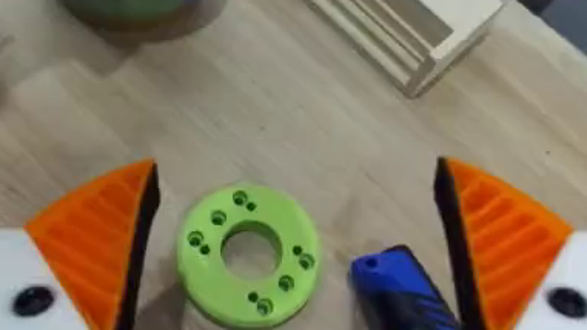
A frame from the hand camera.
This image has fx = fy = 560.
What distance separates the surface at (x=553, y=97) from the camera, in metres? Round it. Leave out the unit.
0.48

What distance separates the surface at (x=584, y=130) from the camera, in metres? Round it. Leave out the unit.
0.47

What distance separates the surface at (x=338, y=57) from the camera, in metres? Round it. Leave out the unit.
0.45

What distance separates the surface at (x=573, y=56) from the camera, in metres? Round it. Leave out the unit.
0.51

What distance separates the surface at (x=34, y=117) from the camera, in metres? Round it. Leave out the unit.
0.37

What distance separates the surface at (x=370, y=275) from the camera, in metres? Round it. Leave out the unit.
0.34

